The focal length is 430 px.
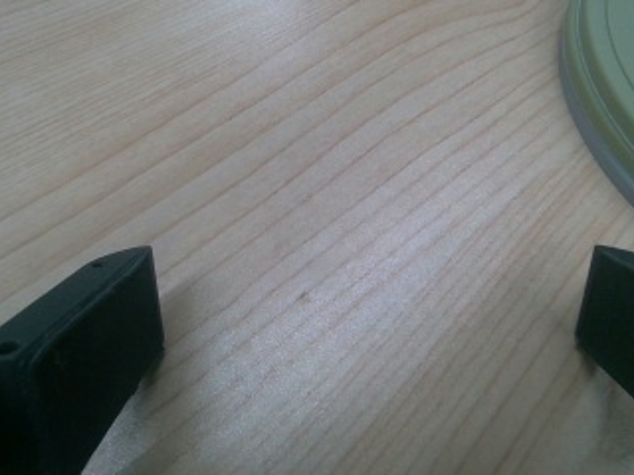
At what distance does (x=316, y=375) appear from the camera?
0.091 meters

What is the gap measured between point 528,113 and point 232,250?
9.2 centimetres

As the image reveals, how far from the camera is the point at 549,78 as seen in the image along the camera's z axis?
5.07 inches

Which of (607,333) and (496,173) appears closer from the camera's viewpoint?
(607,333)

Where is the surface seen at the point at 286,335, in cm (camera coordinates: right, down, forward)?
(-0.7, 2.2, 9.5)

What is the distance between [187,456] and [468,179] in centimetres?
9.2

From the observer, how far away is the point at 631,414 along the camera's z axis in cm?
8.7

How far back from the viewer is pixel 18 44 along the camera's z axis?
0.449 ft

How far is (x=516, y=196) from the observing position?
0.362 feet

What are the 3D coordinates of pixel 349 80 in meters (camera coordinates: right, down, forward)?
(0.010, -0.047, 0.128)

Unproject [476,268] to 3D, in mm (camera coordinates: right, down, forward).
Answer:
(38, 7, 102)

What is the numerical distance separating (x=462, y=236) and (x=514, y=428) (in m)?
0.044

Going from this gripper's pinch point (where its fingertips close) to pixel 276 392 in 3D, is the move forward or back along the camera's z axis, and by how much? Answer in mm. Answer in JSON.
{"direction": "back", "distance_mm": 23}

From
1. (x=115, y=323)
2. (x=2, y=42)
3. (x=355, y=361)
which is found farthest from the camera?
(x=2, y=42)

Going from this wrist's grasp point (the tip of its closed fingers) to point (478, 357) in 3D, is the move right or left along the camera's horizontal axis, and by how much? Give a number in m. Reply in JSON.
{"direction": "right", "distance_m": 0.023}

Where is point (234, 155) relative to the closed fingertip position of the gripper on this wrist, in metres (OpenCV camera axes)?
(-0.034, -0.029, 0.004)

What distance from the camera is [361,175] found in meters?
0.113

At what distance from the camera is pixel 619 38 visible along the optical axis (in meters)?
0.116

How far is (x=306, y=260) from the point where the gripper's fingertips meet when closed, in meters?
0.017

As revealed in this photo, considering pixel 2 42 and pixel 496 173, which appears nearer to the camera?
pixel 496 173

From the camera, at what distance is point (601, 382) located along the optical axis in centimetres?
9.0

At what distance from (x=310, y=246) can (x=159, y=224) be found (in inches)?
1.50

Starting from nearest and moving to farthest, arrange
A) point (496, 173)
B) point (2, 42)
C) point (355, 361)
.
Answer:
point (355, 361), point (496, 173), point (2, 42)

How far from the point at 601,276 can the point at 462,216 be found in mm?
36

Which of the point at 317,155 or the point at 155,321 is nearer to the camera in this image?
the point at 155,321

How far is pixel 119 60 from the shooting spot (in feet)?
0.436

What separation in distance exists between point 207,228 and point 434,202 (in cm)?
5.8
